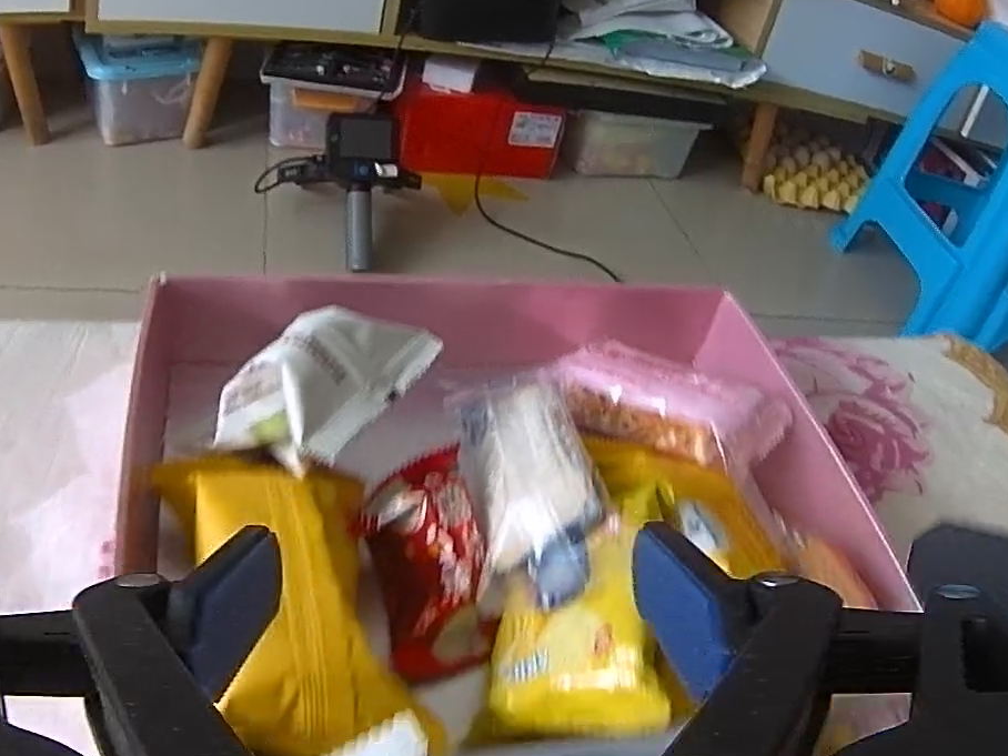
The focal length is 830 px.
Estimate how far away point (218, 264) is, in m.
0.908
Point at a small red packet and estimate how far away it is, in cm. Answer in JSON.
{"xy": [420, 525], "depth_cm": 24.6}
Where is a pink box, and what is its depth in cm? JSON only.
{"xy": [204, 325], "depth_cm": 31.3}
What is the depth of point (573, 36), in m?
1.039
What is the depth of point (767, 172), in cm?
130.6
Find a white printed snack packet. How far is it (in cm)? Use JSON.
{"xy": [334, 370], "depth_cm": 25.6}
